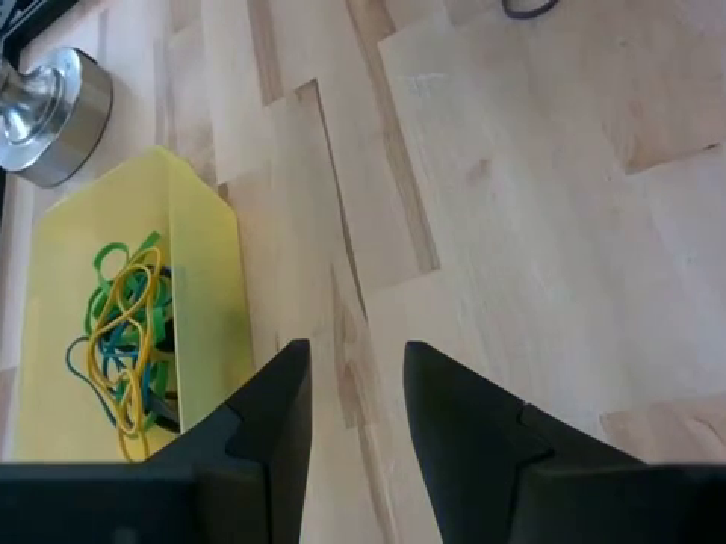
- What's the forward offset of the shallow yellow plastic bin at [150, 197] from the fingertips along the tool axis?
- 21.1 centimeters more.
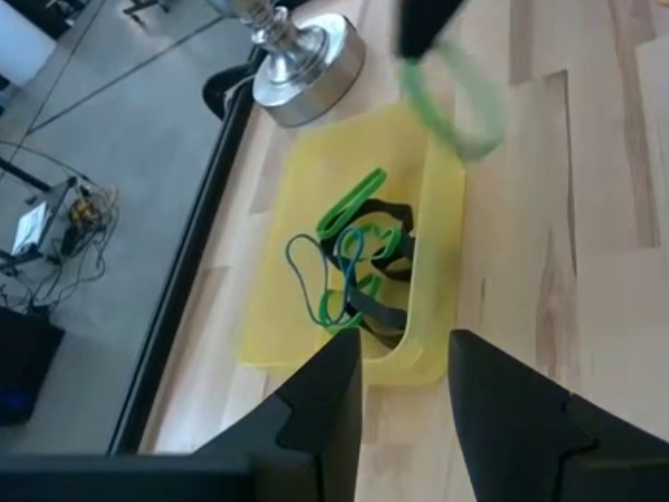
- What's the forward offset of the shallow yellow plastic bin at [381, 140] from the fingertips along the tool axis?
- 29.3 centimeters more.
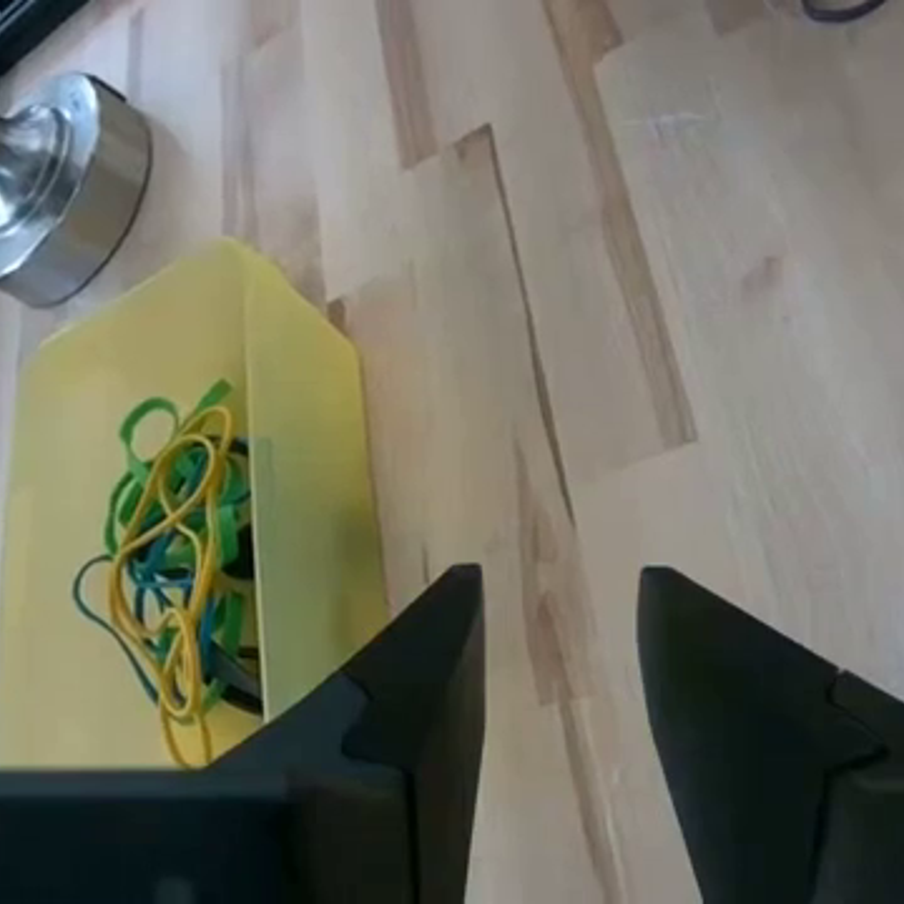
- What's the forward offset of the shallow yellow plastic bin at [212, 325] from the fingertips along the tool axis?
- 21.1 centimeters more.
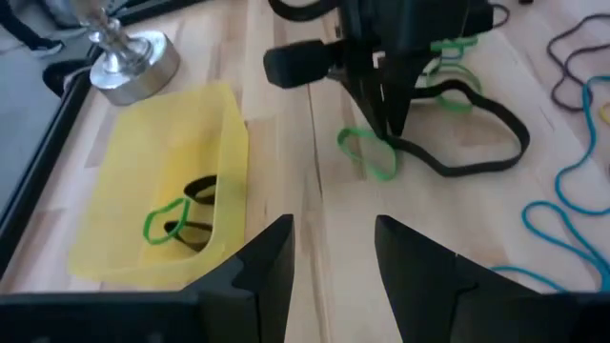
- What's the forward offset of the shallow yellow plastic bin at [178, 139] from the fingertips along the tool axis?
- 26.0 centimeters more.
